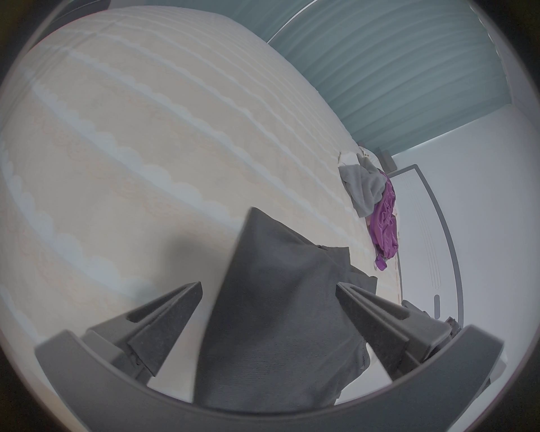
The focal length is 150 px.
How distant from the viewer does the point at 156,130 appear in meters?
0.098

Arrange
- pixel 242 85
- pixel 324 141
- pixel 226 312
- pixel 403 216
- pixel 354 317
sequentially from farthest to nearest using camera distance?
1. pixel 403 216
2. pixel 324 141
3. pixel 242 85
4. pixel 226 312
5. pixel 354 317

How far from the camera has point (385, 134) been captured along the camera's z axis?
1.163m

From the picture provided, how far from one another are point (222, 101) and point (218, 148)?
0.290 ft

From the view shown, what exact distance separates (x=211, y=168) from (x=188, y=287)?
0.335ft

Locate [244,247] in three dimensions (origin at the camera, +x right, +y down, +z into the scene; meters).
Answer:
(-0.021, 0.027, 0.124)

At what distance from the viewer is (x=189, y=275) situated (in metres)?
0.092

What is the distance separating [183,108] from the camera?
12.0 centimetres

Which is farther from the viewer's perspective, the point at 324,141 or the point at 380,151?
the point at 380,151

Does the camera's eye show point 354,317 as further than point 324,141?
No

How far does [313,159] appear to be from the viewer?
0.283 m

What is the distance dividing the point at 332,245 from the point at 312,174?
131 mm

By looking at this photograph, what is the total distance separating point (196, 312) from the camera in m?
0.086

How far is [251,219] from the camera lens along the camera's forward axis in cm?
13.8

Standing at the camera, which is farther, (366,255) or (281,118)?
(366,255)

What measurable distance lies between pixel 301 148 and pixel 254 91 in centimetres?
14.5

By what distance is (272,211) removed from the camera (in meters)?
0.163

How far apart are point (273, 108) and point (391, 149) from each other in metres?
1.814

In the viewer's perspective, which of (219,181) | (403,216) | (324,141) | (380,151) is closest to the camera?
(219,181)

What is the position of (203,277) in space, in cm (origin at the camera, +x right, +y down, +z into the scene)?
(-4.9, 4.5, 9.8)

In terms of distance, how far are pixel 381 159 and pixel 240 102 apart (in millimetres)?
1732

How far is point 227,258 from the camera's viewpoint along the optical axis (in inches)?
4.51

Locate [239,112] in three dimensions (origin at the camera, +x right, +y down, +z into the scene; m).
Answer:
(-0.042, -0.146, 0.177)
